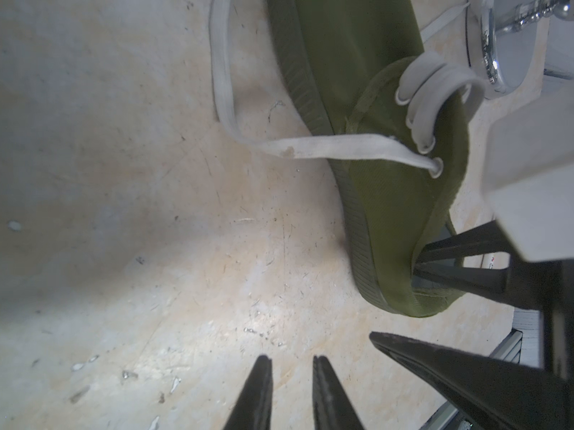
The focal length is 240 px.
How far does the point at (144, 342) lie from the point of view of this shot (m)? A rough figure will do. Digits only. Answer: 0.12
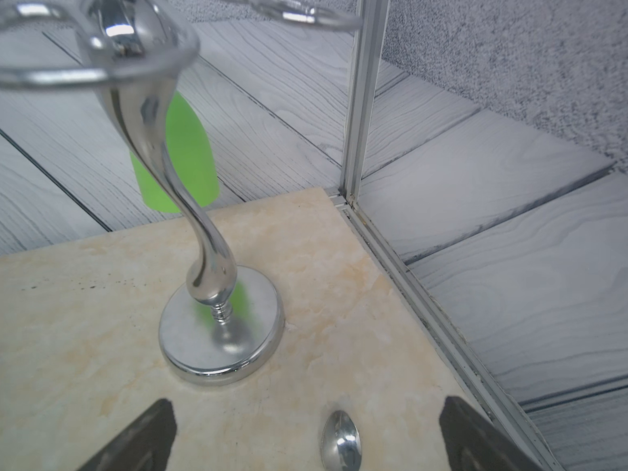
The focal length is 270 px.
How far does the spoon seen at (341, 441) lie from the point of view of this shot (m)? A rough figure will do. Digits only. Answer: 0.24
